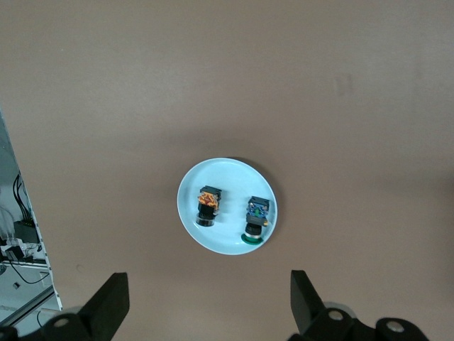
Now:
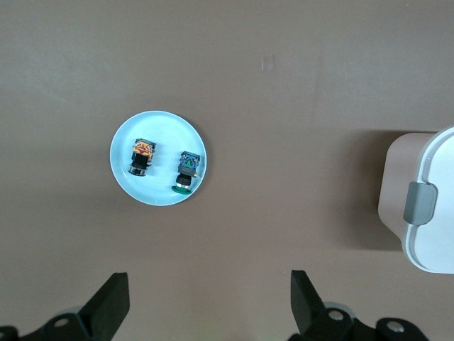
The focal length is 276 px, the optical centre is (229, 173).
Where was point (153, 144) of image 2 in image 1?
[218, 192]
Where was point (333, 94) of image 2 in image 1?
[441, 112]
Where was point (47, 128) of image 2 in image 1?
[121, 180]
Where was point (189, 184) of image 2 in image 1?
[259, 233]
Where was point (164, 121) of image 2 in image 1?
[227, 166]
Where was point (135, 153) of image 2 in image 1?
[200, 203]
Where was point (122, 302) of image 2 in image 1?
on the gripper
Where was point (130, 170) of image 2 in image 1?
[198, 221]
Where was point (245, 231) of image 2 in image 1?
[329, 281]
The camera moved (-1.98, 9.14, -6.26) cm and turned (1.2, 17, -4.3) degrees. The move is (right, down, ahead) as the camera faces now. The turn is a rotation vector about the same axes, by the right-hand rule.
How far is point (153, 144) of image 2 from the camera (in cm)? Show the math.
Match in image 1: (218, 192)
Lens distortion: small
Corrected for the turn = (218, 192) rotated by (-1.2, -17, 4.3) degrees = (131, 195)
Shift in y = 195 − 144 = 51 px
Pixels from centre = 195 − 173 = 22 px
Depth = (focal length × move down − pixels from centre × move ahead) / shift = (276 × 9.14 − 22 × (-6.26)) / 51 = (2522.64 − (-137.72)) / 51 = 2660.36 / 51 = 52.2 cm
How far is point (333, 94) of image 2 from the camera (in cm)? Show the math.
Match in image 1: (441, 112)
Lens distortion: small
Corrected for the turn = (441, 112) rotated by (-1.2, -17, 4.3) degrees = (335, 138)
Shift in y = 138 − 94 = 44 px
Pixels from centre = 138 − 173 = -35 px
Depth = (focal length × move down − pixels from centre × move ahead) / shift = (276 × 9.14 − (-35) × (-6.26)) / 44 = (2522.64 − 219.1) / 44 = 2303.54 / 44 = 52.4 cm
